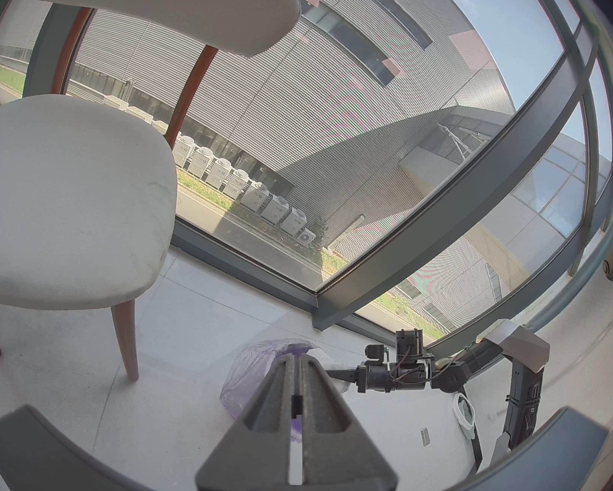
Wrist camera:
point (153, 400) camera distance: 11 inches
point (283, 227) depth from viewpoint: 29 inches
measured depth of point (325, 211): 28 inches
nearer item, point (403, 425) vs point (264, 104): Point (264, 104)
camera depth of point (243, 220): 28 inches
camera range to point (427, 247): 23 inches
